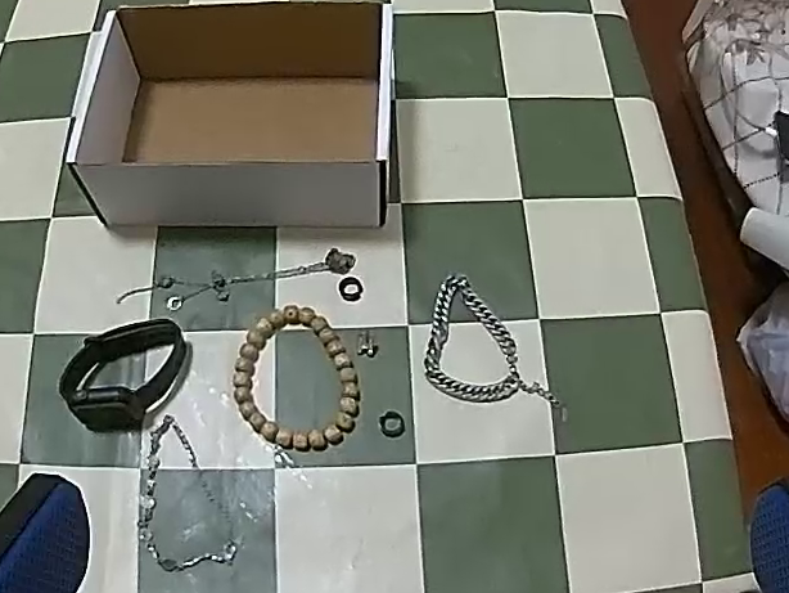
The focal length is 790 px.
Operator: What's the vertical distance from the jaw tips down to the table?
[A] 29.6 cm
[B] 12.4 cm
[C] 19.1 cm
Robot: A
